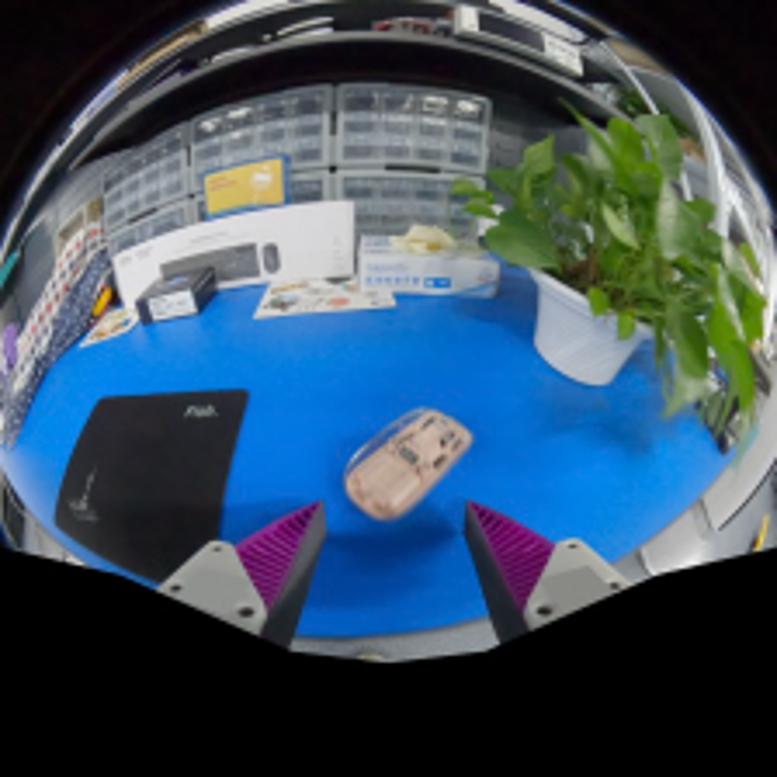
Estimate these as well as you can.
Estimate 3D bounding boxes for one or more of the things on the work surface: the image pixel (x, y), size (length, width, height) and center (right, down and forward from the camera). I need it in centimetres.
beige computer mouse: [390, 476]; [10.4, 6.4, 1.8]; [1.3, 5.3, 23.1] cm

